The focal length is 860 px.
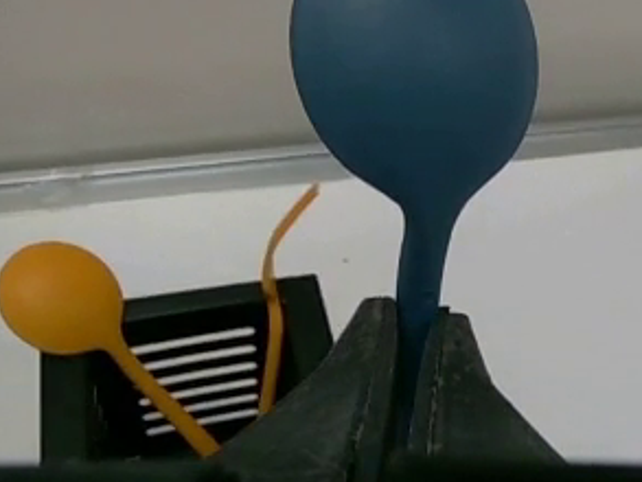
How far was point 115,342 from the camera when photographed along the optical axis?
33.9cm

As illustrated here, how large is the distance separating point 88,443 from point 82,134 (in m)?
0.331

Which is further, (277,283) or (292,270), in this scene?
(292,270)

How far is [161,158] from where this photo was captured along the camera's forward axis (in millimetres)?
609

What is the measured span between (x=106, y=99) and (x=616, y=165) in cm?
35.5

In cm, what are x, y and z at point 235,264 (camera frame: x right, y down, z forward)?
(-5.0, 1.4, 53.3)

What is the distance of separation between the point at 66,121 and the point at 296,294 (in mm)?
300

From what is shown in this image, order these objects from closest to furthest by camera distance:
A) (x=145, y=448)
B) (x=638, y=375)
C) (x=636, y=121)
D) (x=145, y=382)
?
(x=145, y=382) → (x=145, y=448) → (x=638, y=375) → (x=636, y=121)

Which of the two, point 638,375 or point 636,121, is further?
point 636,121

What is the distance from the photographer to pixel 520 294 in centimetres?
52.1

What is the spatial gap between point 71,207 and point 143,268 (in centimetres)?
7.5

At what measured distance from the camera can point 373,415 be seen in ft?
0.325

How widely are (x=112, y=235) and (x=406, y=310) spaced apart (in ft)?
1.410

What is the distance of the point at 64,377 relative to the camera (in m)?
0.327

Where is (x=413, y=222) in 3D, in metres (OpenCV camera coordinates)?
(0.014, -0.003, 0.133)

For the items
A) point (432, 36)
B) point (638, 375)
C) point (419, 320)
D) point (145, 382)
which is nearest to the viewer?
point (432, 36)

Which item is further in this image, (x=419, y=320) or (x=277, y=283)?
(x=277, y=283)

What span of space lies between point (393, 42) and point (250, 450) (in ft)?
0.195

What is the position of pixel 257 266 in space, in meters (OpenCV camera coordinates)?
(-0.037, 0.015, 0.532)

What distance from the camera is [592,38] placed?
60.1 centimetres

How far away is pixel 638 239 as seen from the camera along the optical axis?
0.555 metres

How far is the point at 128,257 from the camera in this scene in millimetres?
535

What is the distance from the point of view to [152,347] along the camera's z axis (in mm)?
360
